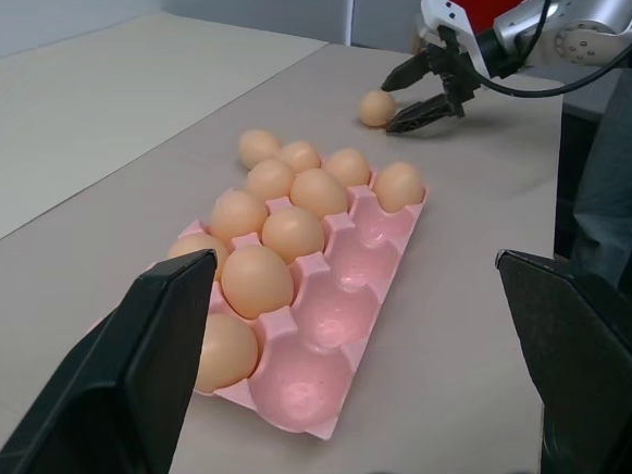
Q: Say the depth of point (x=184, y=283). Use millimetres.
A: approximately 82 mm
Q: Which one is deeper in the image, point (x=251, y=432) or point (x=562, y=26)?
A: point (x=562, y=26)
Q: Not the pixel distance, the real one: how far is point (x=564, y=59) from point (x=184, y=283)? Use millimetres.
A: approximately 448 mm
